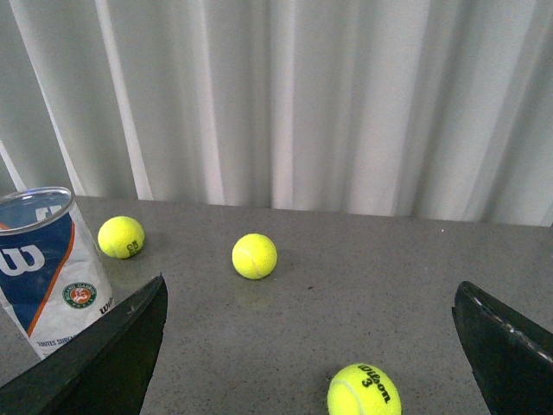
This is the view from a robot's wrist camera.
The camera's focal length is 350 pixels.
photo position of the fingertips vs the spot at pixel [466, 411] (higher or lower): higher
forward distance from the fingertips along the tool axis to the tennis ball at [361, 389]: 11 cm
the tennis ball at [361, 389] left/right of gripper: right
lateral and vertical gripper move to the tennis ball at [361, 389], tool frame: 7 cm to the right and 22 cm down
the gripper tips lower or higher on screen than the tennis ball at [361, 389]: higher
